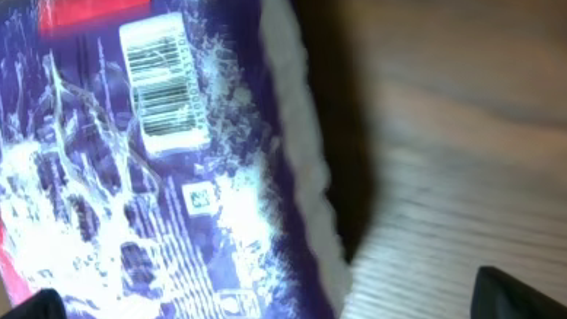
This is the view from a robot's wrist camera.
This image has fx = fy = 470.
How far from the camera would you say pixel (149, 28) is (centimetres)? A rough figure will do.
11
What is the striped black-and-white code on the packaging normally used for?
It is scanned to identify the product, usually at a shop checkout.
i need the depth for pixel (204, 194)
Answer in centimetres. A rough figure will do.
12
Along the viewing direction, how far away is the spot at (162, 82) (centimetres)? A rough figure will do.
12
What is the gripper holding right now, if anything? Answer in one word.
Nothing
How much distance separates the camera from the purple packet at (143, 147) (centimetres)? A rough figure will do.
12
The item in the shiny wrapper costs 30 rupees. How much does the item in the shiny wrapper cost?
30 rupees
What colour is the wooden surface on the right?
Brown
